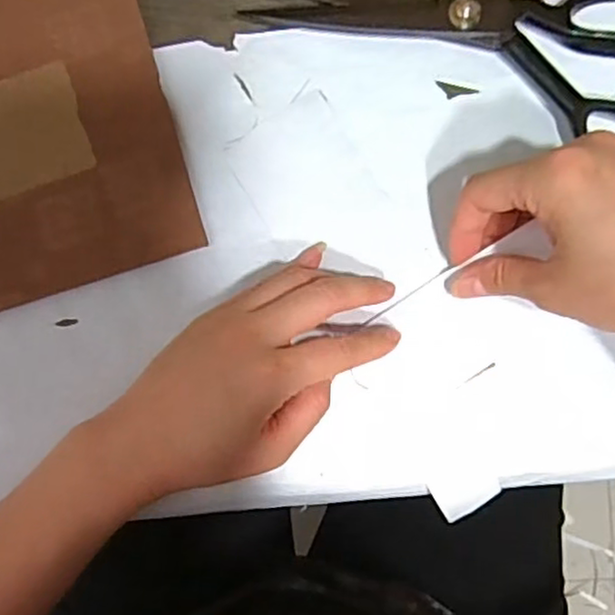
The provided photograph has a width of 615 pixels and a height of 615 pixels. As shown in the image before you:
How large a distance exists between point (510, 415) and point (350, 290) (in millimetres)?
118

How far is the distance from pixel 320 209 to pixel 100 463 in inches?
7.18

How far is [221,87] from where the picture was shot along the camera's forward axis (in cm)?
37.8

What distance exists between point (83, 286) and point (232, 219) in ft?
0.30

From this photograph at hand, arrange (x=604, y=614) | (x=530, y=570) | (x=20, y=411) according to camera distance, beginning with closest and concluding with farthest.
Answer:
(x=20, y=411)
(x=530, y=570)
(x=604, y=614)

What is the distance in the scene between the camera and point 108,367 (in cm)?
35.9

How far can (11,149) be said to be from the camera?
367 millimetres

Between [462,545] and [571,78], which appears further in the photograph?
[462,545]

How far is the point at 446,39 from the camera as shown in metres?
0.39

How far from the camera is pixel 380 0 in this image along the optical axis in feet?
1.27

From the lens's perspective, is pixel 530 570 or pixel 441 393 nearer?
pixel 441 393

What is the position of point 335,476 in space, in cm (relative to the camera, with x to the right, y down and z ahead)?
(1.5, 9.3, 35.8)

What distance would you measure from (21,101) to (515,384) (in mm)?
313

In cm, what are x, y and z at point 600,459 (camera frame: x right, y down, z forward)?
(15.7, 8.4, 37.3)

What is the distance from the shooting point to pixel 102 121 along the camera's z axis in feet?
1.23

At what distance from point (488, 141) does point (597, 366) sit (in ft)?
0.43

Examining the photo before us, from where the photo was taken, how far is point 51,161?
1.204ft

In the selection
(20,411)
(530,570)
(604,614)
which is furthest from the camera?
(604,614)

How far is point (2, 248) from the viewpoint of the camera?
361 mm

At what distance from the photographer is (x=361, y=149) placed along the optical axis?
0.38 m

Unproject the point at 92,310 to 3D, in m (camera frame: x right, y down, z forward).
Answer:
(-0.121, 0.002, 0.364)

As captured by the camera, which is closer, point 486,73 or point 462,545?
point 486,73

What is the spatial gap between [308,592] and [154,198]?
0.948ft
